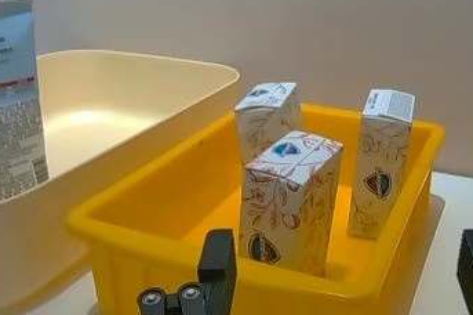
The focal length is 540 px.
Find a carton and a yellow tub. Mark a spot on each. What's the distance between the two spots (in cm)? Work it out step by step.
Carton: pixel (388, 113), depth ≈ 37.3 cm
Yellow tub: pixel (164, 241), depth ≈ 27.8 cm
Difference across the image ≈ 14.5 cm
Depth difference = 37.3 − 27.8 = 9.5 cm
Straight-line distance = √(difference across the image² + depth difference²) = √(14.5² + 9.5²) = 17.3 cm
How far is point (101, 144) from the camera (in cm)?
57.6
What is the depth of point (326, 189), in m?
0.320
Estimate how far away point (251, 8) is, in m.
0.547
